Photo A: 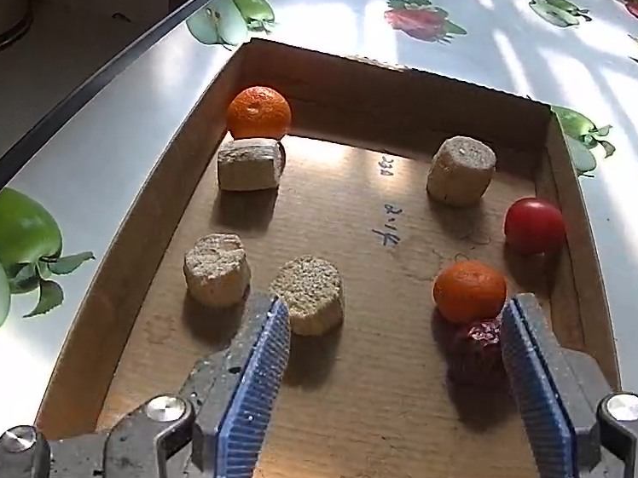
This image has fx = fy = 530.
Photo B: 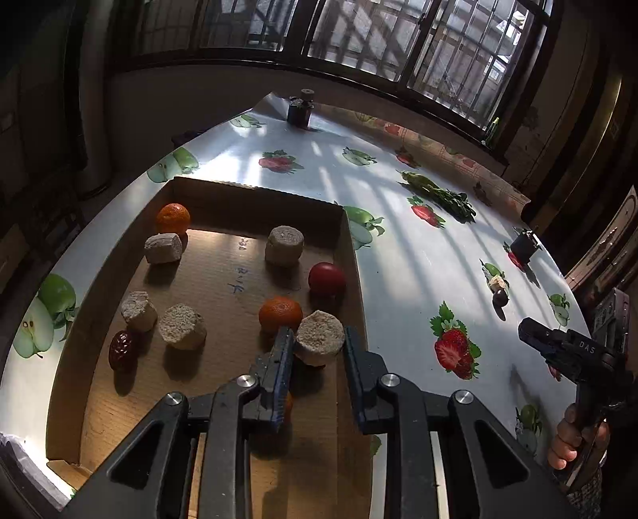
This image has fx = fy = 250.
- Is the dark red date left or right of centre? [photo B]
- left
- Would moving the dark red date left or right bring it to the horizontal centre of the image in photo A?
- left
